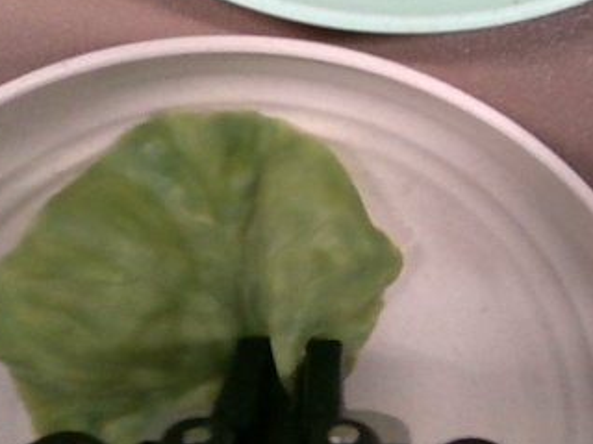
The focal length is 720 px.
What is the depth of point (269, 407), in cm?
14.5
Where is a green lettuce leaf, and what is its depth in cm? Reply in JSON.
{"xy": [219, 228], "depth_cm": 15.3}
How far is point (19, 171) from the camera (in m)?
0.15
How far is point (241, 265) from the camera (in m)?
0.15
